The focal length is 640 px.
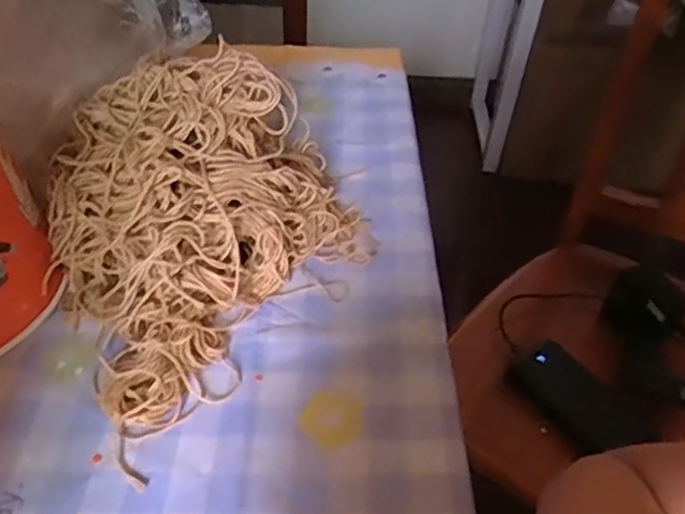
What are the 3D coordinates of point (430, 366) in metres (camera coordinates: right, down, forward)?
(0.052, 0.065, 0.376)

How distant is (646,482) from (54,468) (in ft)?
0.927

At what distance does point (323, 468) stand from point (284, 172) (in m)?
0.186

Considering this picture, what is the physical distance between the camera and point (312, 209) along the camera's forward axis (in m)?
0.438

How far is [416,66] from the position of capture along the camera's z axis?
2092 millimetres

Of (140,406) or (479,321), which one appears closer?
(140,406)

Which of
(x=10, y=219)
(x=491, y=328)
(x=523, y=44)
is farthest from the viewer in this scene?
(x=523, y=44)

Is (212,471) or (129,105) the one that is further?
(129,105)

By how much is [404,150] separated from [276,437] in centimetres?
28.8

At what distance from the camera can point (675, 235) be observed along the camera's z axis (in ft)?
3.016

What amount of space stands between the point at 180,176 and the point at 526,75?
1.387m

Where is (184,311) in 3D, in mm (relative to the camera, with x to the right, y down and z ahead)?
(-93, 32, 376)

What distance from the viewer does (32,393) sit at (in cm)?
35.8

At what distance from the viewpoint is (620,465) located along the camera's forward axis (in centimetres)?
28.6

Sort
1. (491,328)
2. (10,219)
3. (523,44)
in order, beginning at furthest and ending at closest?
(523,44) → (491,328) → (10,219)

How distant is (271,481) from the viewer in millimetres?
322

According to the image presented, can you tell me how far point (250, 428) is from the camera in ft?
1.124

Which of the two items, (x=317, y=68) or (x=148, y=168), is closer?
(x=148, y=168)

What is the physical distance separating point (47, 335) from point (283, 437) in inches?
6.33

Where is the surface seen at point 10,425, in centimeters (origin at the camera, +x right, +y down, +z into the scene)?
(-17.9, 9.1, 34.4)

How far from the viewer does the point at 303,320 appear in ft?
1.314

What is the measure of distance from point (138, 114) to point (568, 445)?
0.547m

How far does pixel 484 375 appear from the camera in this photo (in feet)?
2.462
